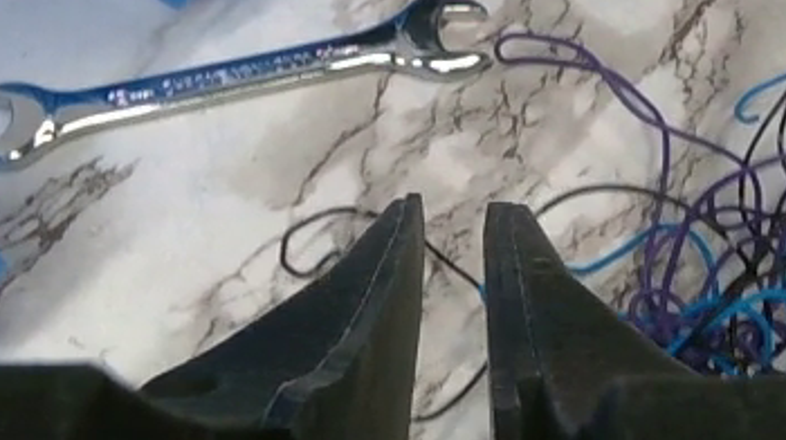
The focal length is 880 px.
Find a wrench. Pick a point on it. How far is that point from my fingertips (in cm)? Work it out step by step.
Where the fingertips would meet: pixel (460, 227), depth: about 14.9 cm
Wrench: pixel (46, 117), depth: about 24.0 cm
Ahead = object depth - fingertip depth = 24.0 - 14.9 = 9.1 cm
Right of the fingertips: about -11.8 cm
Down from the fingertips: about -1.8 cm
Distance = sqrt(ahead^2 + right^2 + down^2) = sqrt(9.1^2 + (-11.8)^2 + (-1.8)^2) = 15.0 cm
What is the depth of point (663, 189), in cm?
25.8
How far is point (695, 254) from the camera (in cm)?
25.0
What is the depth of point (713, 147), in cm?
26.7
